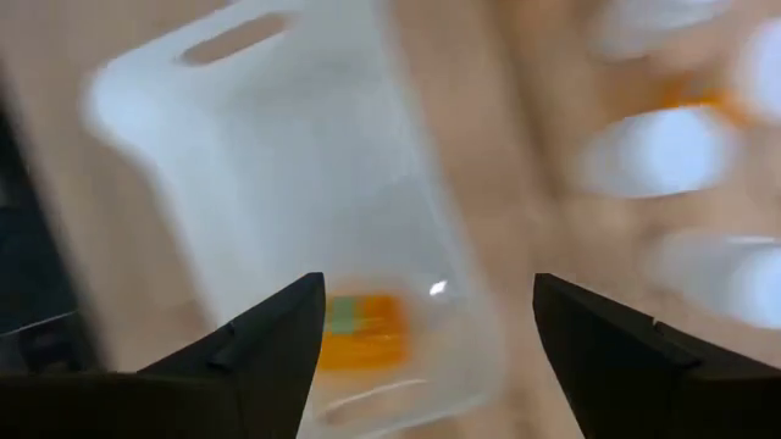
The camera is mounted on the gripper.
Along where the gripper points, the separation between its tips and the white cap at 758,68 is 0.088 metres.
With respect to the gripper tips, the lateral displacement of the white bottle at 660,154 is 0.116 metres right.
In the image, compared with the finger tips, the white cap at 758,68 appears higher.
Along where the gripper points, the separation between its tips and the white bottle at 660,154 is 0.092 metres.
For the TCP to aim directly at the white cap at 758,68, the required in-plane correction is 0.147 metres right and 0.058 metres up.
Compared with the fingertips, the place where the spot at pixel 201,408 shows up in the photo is lower.
